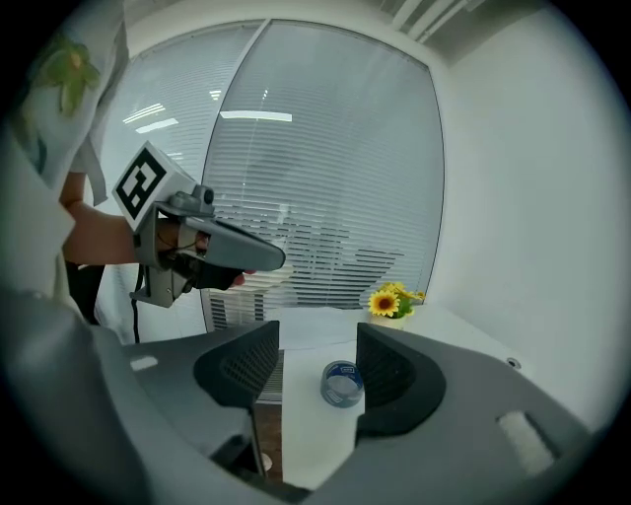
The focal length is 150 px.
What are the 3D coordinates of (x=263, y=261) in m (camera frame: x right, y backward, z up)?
(-0.054, -0.144, -0.012)

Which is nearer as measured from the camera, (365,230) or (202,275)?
(202,275)

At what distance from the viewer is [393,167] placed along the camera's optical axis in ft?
1.798

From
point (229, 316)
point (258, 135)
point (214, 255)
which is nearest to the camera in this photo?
point (214, 255)

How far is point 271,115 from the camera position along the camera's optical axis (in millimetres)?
447

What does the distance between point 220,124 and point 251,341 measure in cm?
73.4

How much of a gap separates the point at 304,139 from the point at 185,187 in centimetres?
50.8

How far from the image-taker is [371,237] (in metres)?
0.585

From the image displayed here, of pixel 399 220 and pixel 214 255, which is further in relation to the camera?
pixel 399 220

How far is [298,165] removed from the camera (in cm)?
49.8

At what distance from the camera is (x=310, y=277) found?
1.891ft

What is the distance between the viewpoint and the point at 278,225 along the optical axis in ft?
1.723

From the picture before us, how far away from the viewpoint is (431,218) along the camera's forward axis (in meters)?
0.611

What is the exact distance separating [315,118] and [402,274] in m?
0.770

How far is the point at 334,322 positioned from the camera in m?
0.492

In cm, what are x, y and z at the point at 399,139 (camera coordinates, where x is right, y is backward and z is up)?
(37.3, -53.0, 50.0)

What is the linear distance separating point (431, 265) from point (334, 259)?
1.691 feet

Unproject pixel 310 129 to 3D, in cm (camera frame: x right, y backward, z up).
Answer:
(-2.7, -47.9, 46.2)

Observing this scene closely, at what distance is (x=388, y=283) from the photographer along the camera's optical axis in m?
0.484

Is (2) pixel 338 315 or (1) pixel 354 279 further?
(1) pixel 354 279

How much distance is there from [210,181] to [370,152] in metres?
0.634

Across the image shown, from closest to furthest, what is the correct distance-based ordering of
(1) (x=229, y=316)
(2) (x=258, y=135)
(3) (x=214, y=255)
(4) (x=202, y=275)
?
(3) (x=214, y=255) < (4) (x=202, y=275) < (2) (x=258, y=135) < (1) (x=229, y=316)

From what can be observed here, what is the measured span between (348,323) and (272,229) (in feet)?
1.421
